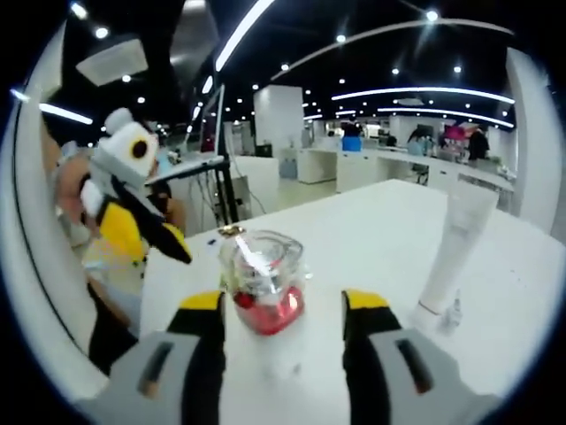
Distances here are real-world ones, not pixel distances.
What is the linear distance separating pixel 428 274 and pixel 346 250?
0.589 feet

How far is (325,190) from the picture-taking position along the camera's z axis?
3251mm

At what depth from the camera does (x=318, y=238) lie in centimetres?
41.6

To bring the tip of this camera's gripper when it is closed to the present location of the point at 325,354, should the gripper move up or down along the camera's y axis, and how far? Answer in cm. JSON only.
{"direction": "down", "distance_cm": 11.0}

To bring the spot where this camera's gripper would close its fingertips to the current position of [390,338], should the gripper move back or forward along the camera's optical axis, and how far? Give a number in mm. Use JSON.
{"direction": "back", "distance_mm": 78}

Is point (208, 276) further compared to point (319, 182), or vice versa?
point (319, 182)

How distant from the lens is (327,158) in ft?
11.93

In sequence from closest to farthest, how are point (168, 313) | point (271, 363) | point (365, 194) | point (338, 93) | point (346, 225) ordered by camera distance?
point (271, 363), point (168, 313), point (346, 225), point (365, 194), point (338, 93)

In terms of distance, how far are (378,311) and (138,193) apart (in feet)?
0.81

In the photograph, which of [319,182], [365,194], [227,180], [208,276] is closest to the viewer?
[208,276]

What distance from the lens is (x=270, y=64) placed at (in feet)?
9.94

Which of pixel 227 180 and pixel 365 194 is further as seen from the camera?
pixel 227 180

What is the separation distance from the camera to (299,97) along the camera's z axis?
4.17 metres

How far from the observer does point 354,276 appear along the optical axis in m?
0.28

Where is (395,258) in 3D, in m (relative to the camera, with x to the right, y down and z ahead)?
(0.219, 0.094, 0.309)

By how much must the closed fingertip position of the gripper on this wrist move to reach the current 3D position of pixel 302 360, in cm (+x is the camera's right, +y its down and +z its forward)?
(1.0, 11.4, 2.9)

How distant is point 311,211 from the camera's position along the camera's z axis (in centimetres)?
57.0

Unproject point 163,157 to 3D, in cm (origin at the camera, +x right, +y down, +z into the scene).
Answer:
(-52.2, -22.9, 65.1)

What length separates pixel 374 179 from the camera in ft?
7.75

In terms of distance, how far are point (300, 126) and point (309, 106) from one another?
1314 millimetres

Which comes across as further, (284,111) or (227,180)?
(284,111)

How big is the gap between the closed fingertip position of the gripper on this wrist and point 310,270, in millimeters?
197

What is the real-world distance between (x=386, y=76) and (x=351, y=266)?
4922 mm

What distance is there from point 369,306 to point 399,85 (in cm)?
533.5

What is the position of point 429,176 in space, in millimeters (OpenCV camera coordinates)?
(1675, -388, 1633)

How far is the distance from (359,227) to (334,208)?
14.4cm

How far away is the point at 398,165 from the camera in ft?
8.59
